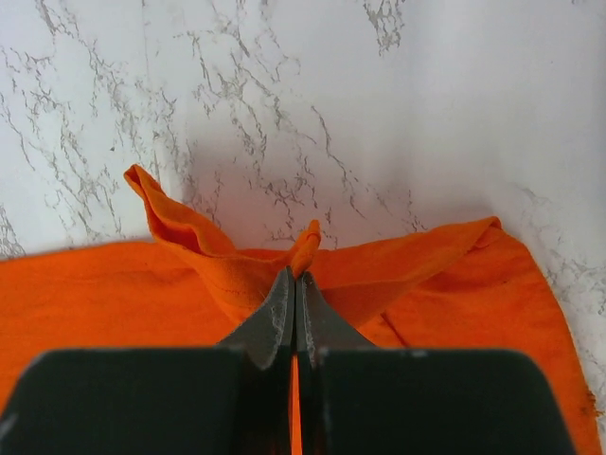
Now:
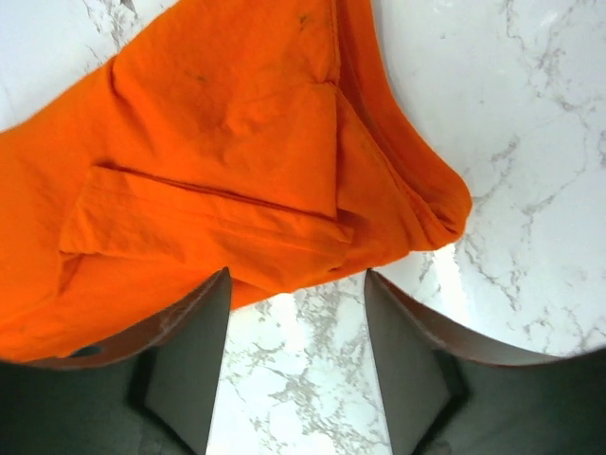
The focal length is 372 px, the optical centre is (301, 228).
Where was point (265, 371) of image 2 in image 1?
out of view
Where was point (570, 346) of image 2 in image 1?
out of view
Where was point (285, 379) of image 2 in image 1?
out of view
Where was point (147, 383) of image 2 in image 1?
on the gripper
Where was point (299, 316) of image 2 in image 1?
out of view
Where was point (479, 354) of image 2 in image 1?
on the gripper
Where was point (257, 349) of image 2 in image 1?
out of view
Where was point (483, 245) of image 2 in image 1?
out of view
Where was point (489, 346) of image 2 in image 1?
on the gripper
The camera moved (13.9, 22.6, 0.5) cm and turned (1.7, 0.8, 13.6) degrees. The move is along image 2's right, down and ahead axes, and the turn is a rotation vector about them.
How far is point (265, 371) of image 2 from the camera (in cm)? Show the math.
Same point in image 1: out of view, so can't triangulate
Estimated depth: about 25.0 cm
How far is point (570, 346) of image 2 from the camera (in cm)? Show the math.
Same point in image 1: out of view, so can't triangulate
Estimated depth: about 20.3 cm
